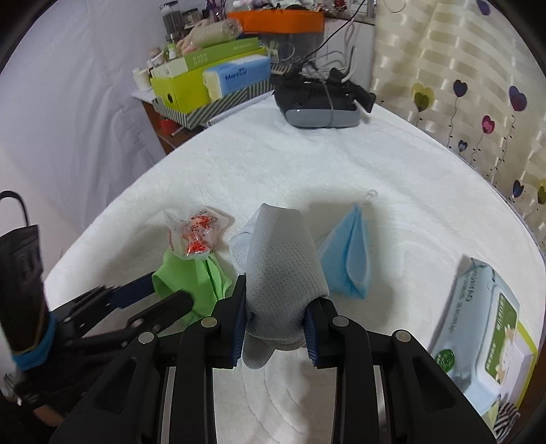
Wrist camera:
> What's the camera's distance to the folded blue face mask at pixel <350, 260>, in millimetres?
165
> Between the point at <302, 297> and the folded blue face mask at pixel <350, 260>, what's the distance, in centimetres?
8.9
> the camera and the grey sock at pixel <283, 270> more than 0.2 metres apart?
No
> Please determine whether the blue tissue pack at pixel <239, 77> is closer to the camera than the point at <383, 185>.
No
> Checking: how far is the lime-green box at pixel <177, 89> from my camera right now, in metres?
0.331
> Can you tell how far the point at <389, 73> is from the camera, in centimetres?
31.8
